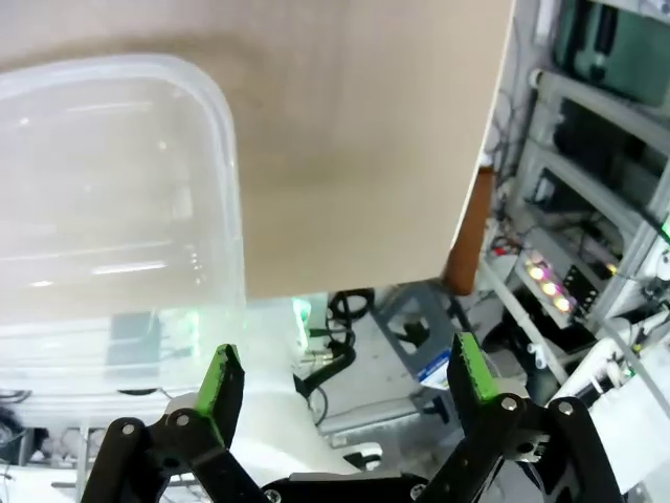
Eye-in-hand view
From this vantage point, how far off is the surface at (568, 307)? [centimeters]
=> 156.0 centimeters
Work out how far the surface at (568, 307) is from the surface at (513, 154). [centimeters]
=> 80.2 centimeters
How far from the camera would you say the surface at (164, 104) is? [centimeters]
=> 21.3 centimeters
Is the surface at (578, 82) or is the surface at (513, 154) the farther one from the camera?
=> the surface at (513, 154)
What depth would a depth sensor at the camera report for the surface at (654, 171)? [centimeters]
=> 110.3 centimeters
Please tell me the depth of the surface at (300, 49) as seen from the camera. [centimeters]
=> 21.5 centimeters
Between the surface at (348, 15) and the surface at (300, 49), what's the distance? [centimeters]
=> 3.8 centimeters
